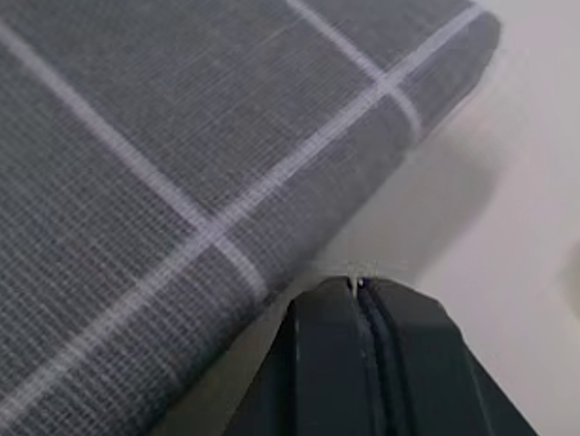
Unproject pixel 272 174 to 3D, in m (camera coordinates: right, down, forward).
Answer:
(-0.002, -0.005, 0.094)

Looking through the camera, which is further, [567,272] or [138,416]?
[567,272]

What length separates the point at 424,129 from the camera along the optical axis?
0.114 meters

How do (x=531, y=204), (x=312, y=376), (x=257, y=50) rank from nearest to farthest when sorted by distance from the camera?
(x=312, y=376)
(x=257, y=50)
(x=531, y=204)

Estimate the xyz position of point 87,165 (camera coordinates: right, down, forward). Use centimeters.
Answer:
(-2.4, -0.6, 8.8)

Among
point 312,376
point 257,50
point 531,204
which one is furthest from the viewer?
point 531,204

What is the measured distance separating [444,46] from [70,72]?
56mm

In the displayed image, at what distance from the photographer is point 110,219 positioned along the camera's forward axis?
8.5 centimetres

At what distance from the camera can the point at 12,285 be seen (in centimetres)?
7.8

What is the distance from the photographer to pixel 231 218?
0.089 metres

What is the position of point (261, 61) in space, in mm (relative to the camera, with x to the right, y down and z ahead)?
(-4, -21, 102)

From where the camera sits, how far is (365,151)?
0.103 m

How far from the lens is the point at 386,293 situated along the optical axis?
0.291 ft

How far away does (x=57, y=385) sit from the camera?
7.4 centimetres

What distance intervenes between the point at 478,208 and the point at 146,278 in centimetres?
7.8

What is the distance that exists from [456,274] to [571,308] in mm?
24

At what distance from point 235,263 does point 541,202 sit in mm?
83

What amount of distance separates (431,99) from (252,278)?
0.043 meters

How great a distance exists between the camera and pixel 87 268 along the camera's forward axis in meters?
0.081

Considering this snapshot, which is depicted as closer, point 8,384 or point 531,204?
point 8,384

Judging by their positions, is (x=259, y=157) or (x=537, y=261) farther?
(x=537, y=261)

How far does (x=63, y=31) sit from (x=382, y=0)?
0.157 ft

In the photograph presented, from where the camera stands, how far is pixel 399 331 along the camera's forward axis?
77 mm
